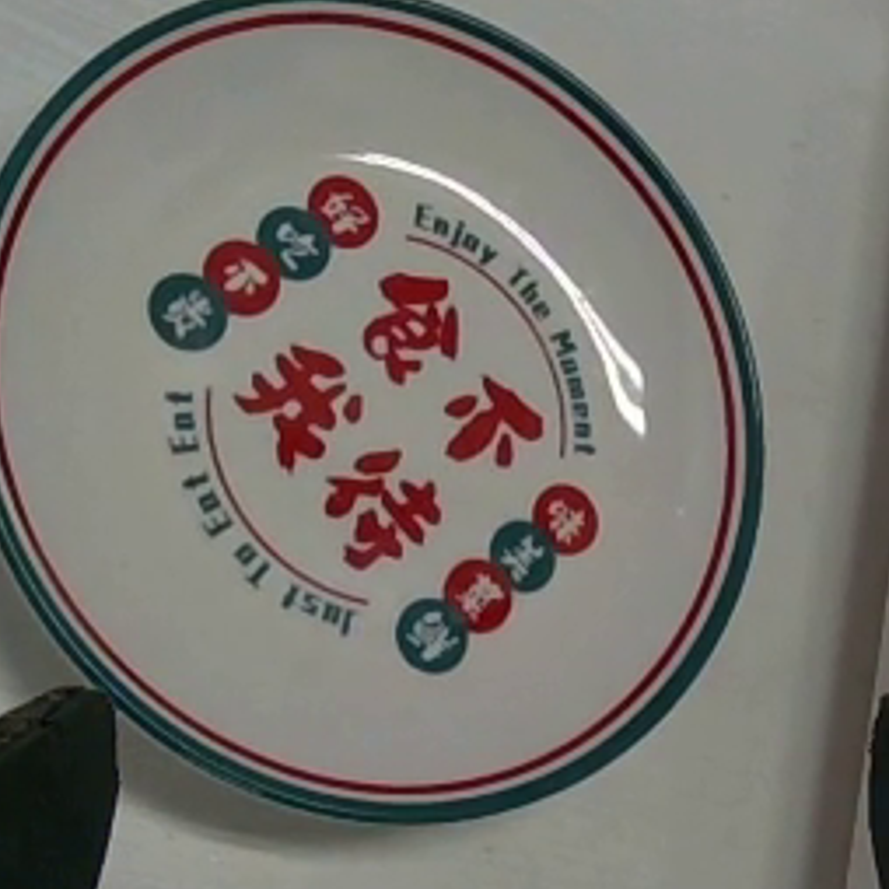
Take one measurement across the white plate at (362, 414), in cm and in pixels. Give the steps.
Real size ≈ 19.9 cm
Opposite edges: (56, 97), (667, 709)
Size in the image = √((667 − 56)² + (709 − 97)²) = 865 px
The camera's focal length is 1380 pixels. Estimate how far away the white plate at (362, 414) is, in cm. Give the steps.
Distance = focal length × real size ÷ size in the image = 1380 × 19.9 ÷ 865 = 31.7 cm
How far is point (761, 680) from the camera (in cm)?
39.8
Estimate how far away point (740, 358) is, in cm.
37.0
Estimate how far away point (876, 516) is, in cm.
42.8
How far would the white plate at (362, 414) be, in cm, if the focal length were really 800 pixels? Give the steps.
Distance = focal length × real size ÷ size in the image = 800 × 19.9 ÷ 865 = 18.4 cm
